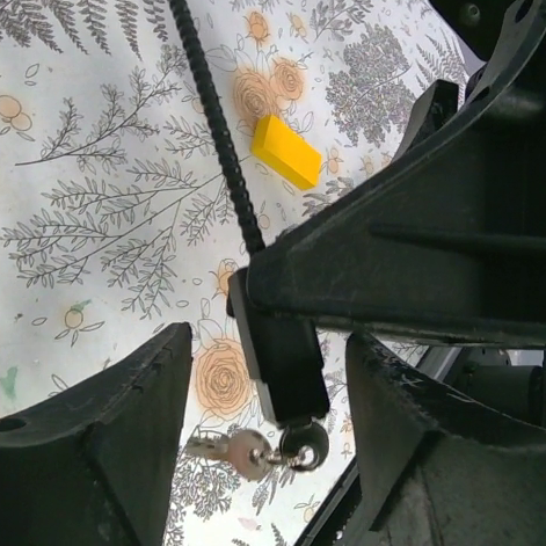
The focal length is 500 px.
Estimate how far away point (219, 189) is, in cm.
28.5
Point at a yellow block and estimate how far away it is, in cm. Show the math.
Location: (286, 150)
Endpoints: (255, 128), (319, 176)
Apparent size = sqrt((319 - 255)**2 + (176 - 128)**2) = 80 px
Actual size ~ 5.3 cm
Distance from the camera = focal length * actual size / apparent size = 500 * 5.3 / 80 = 33.1 cm
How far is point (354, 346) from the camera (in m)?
0.12
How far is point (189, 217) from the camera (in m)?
0.27
